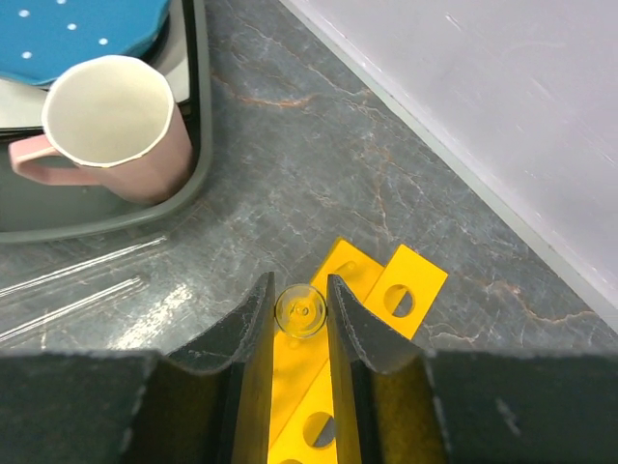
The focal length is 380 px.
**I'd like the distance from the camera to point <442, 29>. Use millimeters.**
311 millimeters

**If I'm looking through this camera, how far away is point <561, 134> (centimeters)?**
29.3 centimeters

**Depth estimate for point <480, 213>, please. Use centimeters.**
37.0 centimeters

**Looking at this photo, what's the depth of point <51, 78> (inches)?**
12.1 inches

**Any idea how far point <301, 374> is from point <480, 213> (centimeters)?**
22.9 centimeters

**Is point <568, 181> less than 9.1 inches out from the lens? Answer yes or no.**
No

